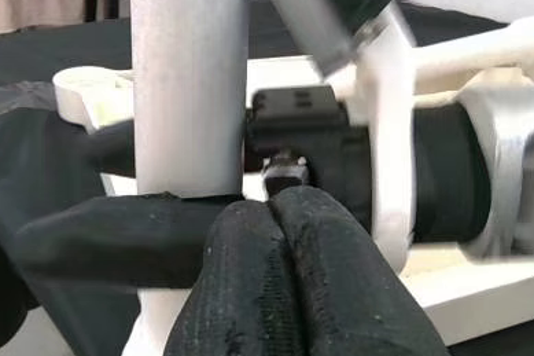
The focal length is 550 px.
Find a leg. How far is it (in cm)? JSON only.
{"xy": [192, 7], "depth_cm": 15.9}
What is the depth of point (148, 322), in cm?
18.4
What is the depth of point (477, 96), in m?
0.181
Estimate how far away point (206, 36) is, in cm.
16.3
